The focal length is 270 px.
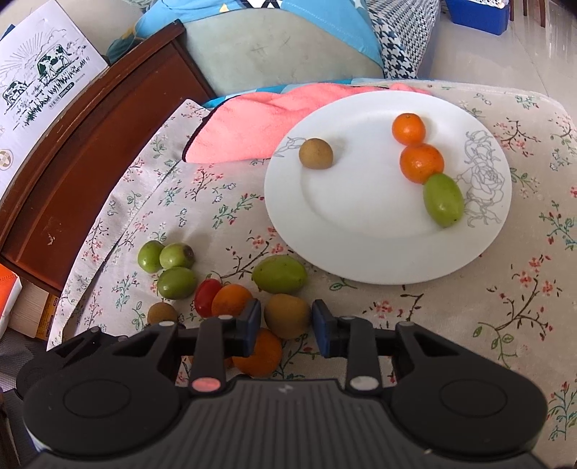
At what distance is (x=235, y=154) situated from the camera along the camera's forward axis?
0.285m

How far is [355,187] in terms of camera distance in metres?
0.206

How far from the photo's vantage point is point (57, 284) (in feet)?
0.966

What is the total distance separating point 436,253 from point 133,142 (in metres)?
0.424

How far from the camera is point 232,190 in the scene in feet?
0.885

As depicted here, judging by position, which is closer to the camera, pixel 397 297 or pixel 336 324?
pixel 336 324

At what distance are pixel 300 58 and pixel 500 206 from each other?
33.4 cm

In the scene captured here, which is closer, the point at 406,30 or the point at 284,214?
the point at 284,214

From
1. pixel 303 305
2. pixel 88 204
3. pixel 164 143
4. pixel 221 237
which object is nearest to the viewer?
pixel 303 305

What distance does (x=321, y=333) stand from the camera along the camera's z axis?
109 mm

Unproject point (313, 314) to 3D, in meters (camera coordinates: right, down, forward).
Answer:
(0.014, 0.035, 0.130)

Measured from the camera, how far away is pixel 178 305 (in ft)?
0.732

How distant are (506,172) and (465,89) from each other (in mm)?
155

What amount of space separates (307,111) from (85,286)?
1.176 feet

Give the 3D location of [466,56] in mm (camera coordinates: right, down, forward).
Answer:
(800, -816, 754)

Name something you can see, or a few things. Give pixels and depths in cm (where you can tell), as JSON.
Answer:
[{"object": "white plate", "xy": [361, 231], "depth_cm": 18.4}, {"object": "floral tablecloth", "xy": [523, 325]}, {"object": "brown kiwi", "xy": [287, 315], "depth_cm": 13.5}]

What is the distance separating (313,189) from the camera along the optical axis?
21.9 centimetres

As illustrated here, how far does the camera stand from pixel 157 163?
35.5 cm
